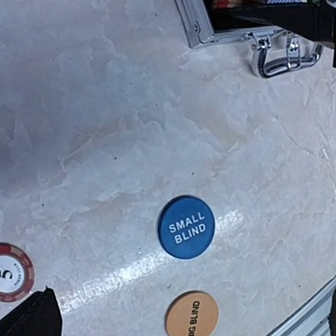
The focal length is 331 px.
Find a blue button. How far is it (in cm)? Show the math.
Position in the image: (186, 227)
Opposite edges: (186, 195), (186, 259)
Size in the image = 259 - 195 = 64 px
True size ≈ 5.0 cm
Depth = focal length * true size / size in the image = 331 * 5.0 / 64 = 25.9 cm
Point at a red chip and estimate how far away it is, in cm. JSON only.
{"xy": [5, 272], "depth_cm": 18.1}
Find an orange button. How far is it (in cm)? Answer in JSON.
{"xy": [191, 318], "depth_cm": 24.4}
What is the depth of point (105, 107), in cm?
22.5
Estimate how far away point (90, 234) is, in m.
0.213
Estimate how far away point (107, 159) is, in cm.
22.3
